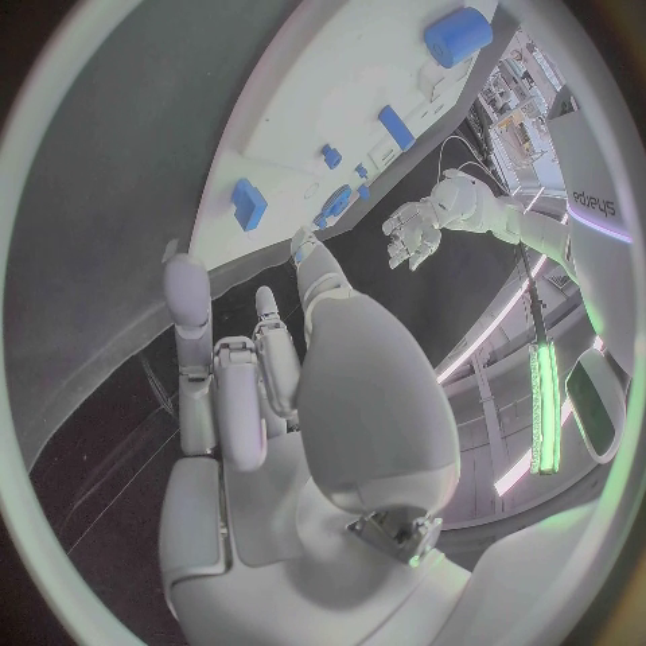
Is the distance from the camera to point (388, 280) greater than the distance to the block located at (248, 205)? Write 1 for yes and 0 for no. 1
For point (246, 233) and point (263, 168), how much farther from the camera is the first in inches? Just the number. 2.5
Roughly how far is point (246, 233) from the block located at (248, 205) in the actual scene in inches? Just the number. 3.0
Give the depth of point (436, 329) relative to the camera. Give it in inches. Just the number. 45.3
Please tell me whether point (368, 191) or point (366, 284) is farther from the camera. point (366, 284)
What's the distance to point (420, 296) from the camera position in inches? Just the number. 43.4
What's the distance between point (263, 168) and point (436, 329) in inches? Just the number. 54.6
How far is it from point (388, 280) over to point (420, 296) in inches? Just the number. 10.1
